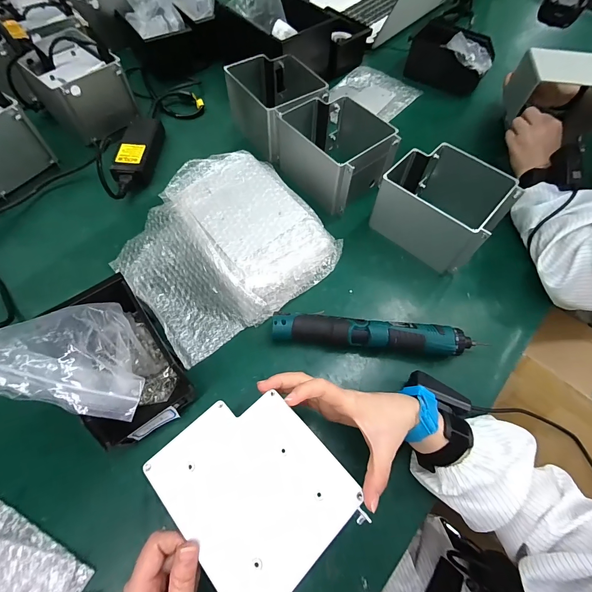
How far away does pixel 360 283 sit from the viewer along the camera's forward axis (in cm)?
48.3

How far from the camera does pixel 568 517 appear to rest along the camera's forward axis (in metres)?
0.31

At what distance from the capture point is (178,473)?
267mm

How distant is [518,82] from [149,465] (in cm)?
80.5

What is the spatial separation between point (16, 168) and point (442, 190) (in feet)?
2.40

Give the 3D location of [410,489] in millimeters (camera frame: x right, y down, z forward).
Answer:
(130, 219, 357)

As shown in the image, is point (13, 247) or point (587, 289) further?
point (13, 247)

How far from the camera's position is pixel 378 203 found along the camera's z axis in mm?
483

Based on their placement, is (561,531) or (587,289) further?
(587,289)

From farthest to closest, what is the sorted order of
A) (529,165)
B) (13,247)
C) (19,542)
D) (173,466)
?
(529,165), (13,247), (19,542), (173,466)

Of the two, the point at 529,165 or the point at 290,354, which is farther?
the point at 529,165

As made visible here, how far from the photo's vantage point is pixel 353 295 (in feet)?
1.55

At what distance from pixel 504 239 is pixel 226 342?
464 millimetres

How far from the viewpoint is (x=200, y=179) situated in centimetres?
47.7

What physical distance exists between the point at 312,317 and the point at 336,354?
62 mm

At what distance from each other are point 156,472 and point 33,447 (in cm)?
20.9

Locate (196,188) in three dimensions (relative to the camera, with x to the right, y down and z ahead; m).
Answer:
(-0.147, -0.159, 0.467)

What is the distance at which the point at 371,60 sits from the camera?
31.17 inches

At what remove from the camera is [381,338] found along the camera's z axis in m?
0.40

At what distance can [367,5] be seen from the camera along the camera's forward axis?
2.862 feet

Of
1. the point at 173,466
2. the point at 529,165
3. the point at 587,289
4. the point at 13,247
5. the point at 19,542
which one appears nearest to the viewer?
the point at 173,466

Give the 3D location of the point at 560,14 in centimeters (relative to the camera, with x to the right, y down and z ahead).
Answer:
(33.5, -35.7, 40.0)

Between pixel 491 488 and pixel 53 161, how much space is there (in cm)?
79.0
